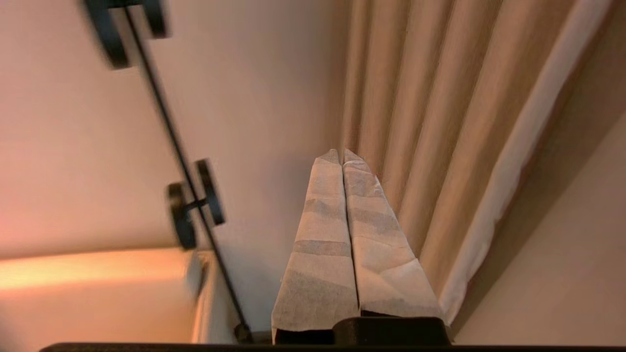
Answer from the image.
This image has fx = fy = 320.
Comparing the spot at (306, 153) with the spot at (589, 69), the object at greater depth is the spot at (306, 153).
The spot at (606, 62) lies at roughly 286 mm from the camera.
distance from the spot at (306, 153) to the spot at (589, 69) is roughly 643 mm
